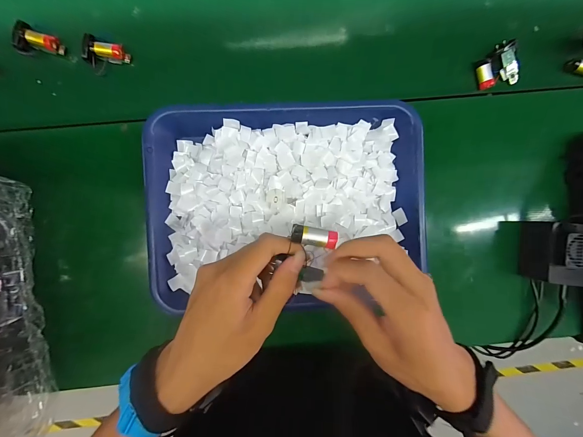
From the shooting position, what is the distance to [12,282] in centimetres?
31.2

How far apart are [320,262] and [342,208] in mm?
135

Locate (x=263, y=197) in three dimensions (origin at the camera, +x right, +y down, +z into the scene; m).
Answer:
(-0.036, -0.027, 0.343)

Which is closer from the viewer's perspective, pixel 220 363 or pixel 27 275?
pixel 220 363

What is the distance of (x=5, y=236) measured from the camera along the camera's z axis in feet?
1.026

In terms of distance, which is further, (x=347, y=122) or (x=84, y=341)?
(x=84, y=341)

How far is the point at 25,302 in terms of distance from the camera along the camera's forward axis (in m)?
0.330

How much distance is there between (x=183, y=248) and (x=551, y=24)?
0.569 meters

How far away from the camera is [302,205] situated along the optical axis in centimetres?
34.2

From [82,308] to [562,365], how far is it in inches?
70.28

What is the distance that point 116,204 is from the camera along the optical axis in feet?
1.628

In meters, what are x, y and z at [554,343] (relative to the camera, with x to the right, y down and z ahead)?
(1.171, 0.559, 1.204)

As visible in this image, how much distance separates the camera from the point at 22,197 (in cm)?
33.5

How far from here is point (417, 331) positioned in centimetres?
18.0

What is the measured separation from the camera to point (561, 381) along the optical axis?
48.21 inches

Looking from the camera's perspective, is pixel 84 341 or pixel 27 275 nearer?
pixel 27 275

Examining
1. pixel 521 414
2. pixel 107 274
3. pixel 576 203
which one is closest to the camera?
pixel 576 203

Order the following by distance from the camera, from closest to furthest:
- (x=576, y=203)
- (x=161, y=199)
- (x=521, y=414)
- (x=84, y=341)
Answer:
(x=161, y=199)
(x=576, y=203)
(x=84, y=341)
(x=521, y=414)

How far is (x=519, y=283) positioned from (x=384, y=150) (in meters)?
0.270

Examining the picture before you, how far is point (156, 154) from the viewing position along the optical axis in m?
0.330

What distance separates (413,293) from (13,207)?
44.4cm

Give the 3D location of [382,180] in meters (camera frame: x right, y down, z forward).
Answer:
(0.120, -0.049, 0.355)

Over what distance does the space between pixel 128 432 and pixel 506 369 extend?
1526mm
